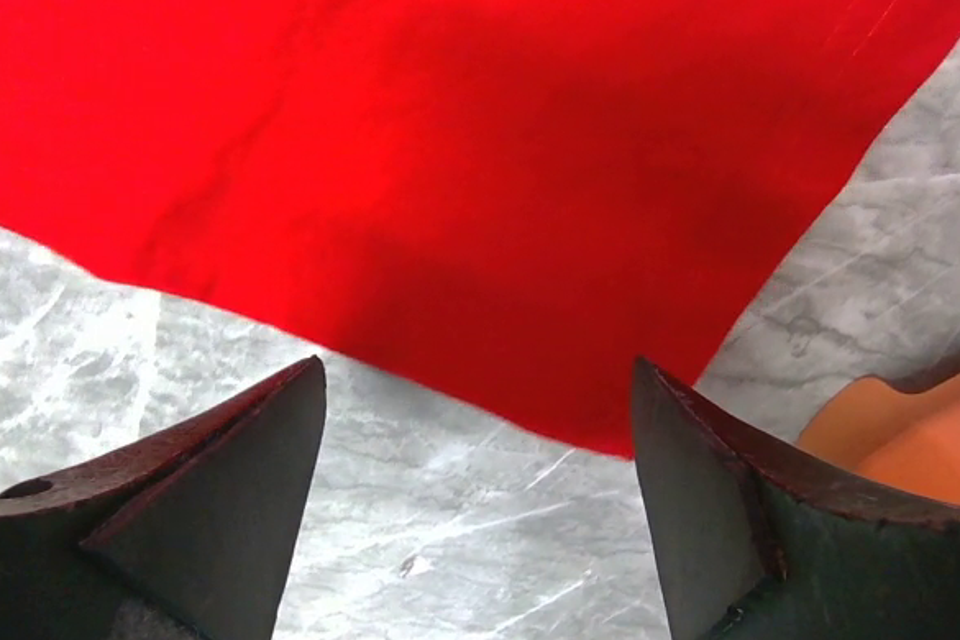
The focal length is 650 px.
> How far are the tips of the gripper jaws from the red cloth at (496,150)?
[A] 5.1 centimetres
[B] 8.1 centimetres
[A]
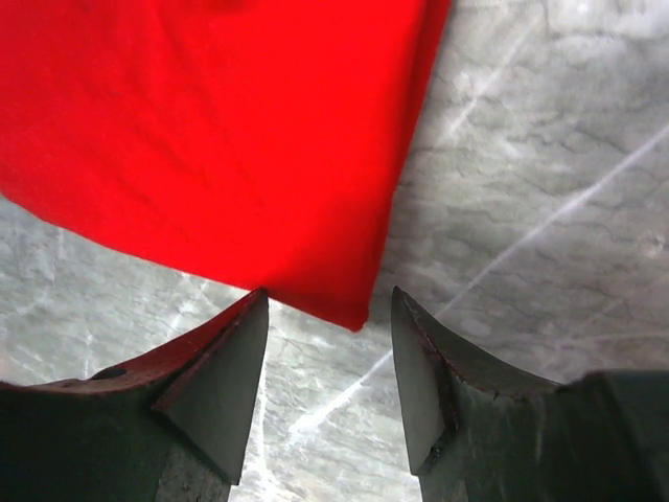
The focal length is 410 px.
> How far are the tips of the gripper jaws from the red cloth at (220,140)?
[A] 18.8 centimetres
[B] 9.4 centimetres
[C] 6.7 centimetres
[D] 13.3 centimetres
[C]
